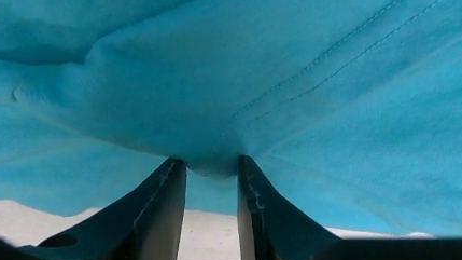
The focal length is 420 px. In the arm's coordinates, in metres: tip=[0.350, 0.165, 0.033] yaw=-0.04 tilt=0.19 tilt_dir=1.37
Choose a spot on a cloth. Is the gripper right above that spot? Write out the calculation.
Cloth: at (349, 19)
Where the gripper would land: (210, 155)
Offset right in the picture ≈ 0.041 m
Offset up in the picture ≈ 0.053 m
Picture right, in the arm's axes = (cos(yaw), sin(yaw)) = (cos(-0.04), sin(-0.04)) = (0.999, -0.040)
Picture up, in the arm's axes = (-sin(yaw), cos(yaw)) = (0.040, 0.999)
Move = offset right × picture right + offset up × picture up = 0.041 × (0.999, -0.040) + 0.053 × (0.040, 0.999) = (0.043, 0.051) m
Goal = tip + move = (0.350, 0.165) + (0.043, 0.051) = (0.393, 0.216) m
Length of the move = √(0.043² + 0.051²) = 0.067 m
Lined up (within 0.02 m)? 0.067 ≥ 0.02, so no
